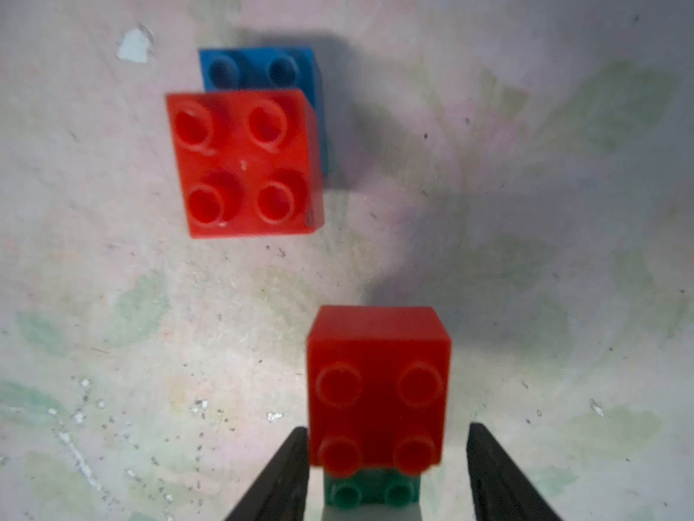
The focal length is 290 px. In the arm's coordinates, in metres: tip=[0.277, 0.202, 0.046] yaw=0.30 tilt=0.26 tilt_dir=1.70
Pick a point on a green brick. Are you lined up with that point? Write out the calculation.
Green brick: pixel (376, 485)
Going straight down, the gripper lands at: (378, 373)
Error right in the picture ≈ -0.002 m
Error up in the picture ≈ -0.011 m
Picture right, in the arm's axes = (cos(yaw), sin(yaw)) = (cos(0.30), sin(0.30)) = (0.955, 0.296)
Picture up, in the arm's axes = (-sin(yaw), cos(yaw)) = (-0.296, 0.955)
Move = error right × picture right + error up × picture up = -0.002 × (0.955, 0.296) + (-0.011) × (-0.296, 0.955) = (0.001, -0.011) m
New position = tip + move = (0.277, 0.202) + (0.001, -0.011) = (0.278, 0.191) m
Distance to move = √(0.001² + (-0.011)²) = 0.011 m
Lined up (within 0.02 m)? 0.011 < 0.02, so yes
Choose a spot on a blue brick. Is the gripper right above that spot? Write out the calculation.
Blue brick: pixel (263, 67)
Going straight down, the gripper lands at: (378, 373)
Error right in the picture ≈ -0.034 m
Error up in the picture ≈ 0.103 m
Picture right, in the arm's axes = (cos(yaw), sin(yaw)) = (cos(0.30), sin(0.30)) = (0.955, 0.296)
Picture up, in the arm's axes = (-sin(yaw), cos(yaw)) = (-0.296, 0.955)
Move = error right × picture right + error up × picture up = -0.034 × (0.955, 0.296) + 0.103 × (-0.296, 0.955) = (-0.063, 0.088) m
New position = tip + move = (0.277, 0.202) + (-0.063, 0.088) = (0.214, 0.290) m
Distance to move = √((-0.063)² + 0.088²) = 0.108 m
Lined up (within 0.02 m)? 0.108 ≥ 0.02, so no
